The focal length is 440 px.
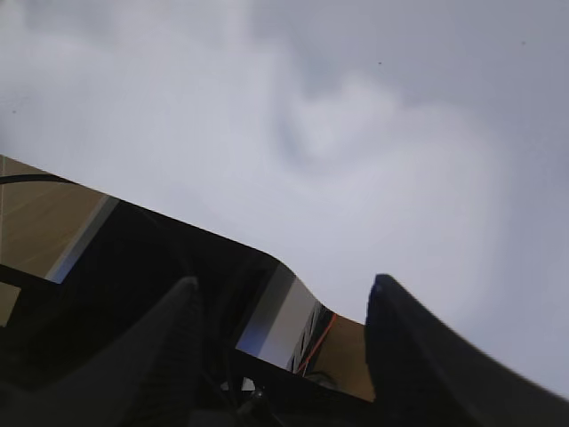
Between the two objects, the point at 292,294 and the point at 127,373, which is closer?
the point at 127,373

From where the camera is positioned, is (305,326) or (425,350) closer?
(425,350)

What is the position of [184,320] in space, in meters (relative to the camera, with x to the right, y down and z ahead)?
(-0.023, 0.028, 0.098)

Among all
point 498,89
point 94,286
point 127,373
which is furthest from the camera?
point 94,286

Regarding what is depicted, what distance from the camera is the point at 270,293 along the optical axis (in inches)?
25.66

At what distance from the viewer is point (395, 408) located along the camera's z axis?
0.10m

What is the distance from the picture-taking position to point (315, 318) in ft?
2.69

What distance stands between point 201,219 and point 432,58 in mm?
167

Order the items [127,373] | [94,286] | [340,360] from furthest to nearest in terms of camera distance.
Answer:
[340,360] → [94,286] → [127,373]

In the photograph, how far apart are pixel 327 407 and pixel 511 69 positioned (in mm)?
251

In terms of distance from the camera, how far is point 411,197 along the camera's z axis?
251mm

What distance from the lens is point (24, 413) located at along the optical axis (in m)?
0.06

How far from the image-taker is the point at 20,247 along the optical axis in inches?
54.34

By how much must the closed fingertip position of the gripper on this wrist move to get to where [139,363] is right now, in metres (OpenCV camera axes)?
(-0.025, 0.004, -0.044)

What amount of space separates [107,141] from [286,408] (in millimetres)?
227

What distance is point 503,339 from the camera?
0.873ft

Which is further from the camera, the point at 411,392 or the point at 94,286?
the point at 94,286

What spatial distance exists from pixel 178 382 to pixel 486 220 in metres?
0.20

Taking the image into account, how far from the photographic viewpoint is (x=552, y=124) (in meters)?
0.22

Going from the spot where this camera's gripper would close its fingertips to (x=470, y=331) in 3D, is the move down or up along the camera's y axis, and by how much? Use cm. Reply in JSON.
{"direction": "down", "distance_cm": 5.7}

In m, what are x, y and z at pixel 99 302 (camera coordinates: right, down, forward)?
(-0.202, 0.114, 0.475)

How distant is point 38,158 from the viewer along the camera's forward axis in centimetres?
29.6

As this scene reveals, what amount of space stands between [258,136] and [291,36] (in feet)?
0.19

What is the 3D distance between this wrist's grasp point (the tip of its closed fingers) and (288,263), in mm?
162

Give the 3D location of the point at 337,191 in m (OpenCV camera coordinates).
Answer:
(0.030, -0.003, 0.260)

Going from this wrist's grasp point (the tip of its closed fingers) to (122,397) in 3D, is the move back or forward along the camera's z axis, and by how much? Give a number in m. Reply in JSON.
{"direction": "back", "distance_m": 0.054}

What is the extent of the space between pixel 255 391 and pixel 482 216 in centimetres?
21.9
